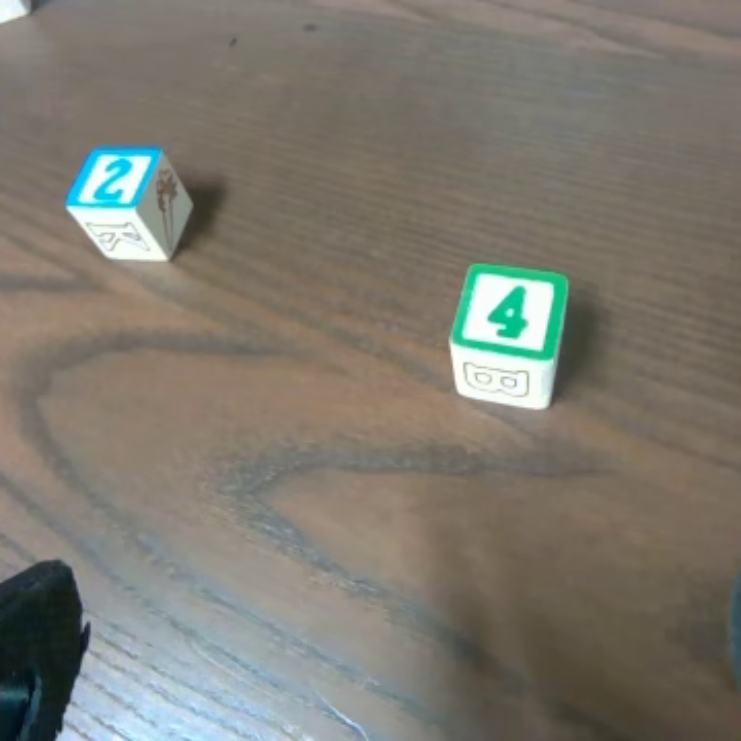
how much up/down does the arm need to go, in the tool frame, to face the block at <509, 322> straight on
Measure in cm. up 0.5 cm
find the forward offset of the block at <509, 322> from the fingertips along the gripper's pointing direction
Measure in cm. 10.4 cm
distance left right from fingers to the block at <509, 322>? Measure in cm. right 3.1 cm
